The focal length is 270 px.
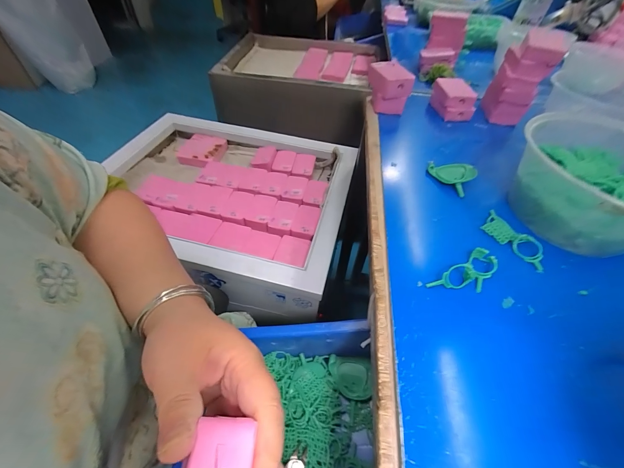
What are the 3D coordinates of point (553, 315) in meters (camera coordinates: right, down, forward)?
(0.200, 0.068, 0.226)

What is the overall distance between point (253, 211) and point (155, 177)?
0.228 m

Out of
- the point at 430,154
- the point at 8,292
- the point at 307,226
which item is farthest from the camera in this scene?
the point at 307,226

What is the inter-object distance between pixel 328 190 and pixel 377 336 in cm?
38.8

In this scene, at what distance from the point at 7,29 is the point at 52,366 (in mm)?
2489

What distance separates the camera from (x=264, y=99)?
2.672ft

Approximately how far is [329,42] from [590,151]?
0.931 m

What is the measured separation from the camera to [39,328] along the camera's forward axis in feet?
0.501

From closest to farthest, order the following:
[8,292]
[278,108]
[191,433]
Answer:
[191,433], [8,292], [278,108]

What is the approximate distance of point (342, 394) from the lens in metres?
0.296

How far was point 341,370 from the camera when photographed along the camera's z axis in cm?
30.8

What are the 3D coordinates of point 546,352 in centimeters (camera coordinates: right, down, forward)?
(17.7, 8.9, 20.6)

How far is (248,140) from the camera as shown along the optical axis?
0.668 metres

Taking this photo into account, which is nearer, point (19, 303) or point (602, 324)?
point (19, 303)

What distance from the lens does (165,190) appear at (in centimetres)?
53.7

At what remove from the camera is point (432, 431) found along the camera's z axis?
0.171m

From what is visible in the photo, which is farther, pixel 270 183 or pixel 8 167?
pixel 270 183

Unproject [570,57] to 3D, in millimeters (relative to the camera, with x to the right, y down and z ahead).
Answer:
(501, -343, 530)

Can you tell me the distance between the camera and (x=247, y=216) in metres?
0.510

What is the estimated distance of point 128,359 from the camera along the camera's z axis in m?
0.211

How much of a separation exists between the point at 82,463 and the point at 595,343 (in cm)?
36.3

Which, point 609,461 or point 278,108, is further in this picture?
point 278,108

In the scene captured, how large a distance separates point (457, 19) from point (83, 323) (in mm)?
768
